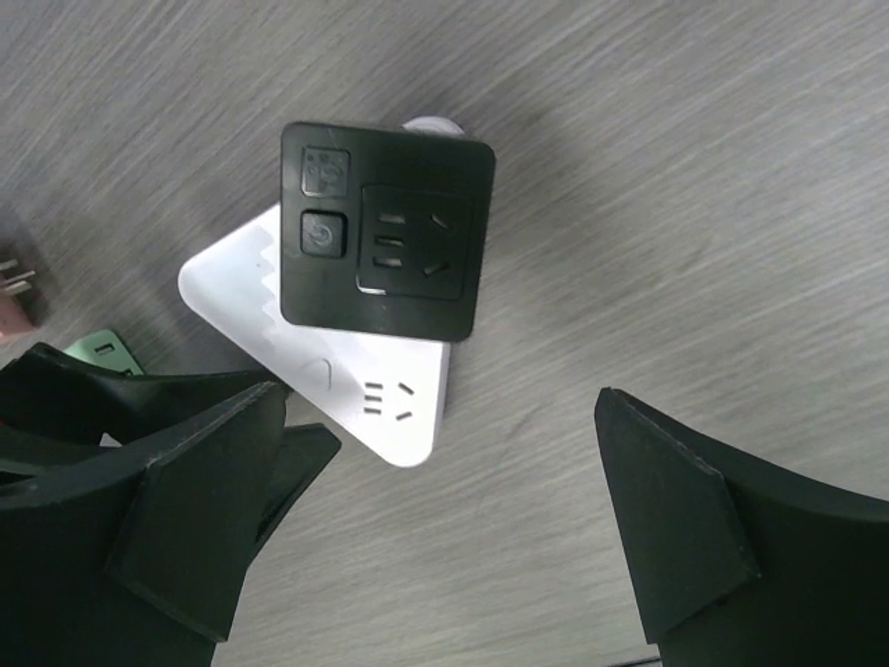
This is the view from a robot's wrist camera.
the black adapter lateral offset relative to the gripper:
left by 15 millimetres
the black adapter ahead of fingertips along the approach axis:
40 millimetres
